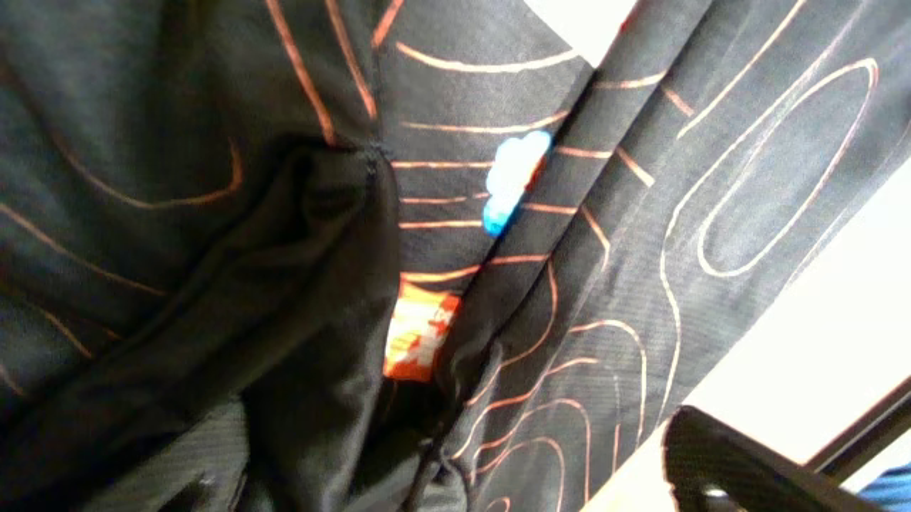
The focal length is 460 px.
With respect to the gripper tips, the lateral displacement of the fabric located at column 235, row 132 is 3.1cm left.
